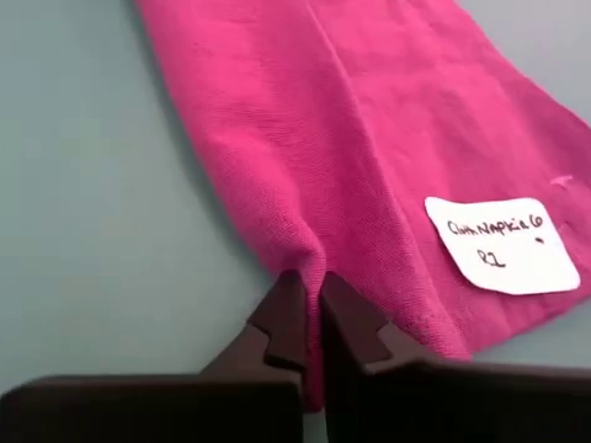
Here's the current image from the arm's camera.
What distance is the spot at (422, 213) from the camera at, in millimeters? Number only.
139
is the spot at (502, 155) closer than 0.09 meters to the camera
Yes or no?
no
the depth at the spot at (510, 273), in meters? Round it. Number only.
0.14
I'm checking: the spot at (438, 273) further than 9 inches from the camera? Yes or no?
no
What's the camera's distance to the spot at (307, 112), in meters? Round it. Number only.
0.14
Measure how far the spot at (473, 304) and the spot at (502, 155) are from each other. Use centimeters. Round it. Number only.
6
